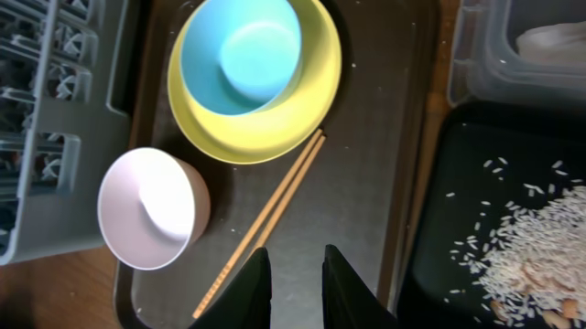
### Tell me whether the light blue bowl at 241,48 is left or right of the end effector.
The light blue bowl at 241,48? left.

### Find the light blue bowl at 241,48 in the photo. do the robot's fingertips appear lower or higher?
The robot's fingertips are lower in the photo.

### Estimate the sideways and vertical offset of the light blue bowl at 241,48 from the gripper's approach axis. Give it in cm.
Move 5.3 cm left and 5.1 cm up.

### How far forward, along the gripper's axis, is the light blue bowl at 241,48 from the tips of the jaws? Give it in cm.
Still 26.0 cm.

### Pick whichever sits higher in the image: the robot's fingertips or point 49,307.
The robot's fingertips are higher in the image.

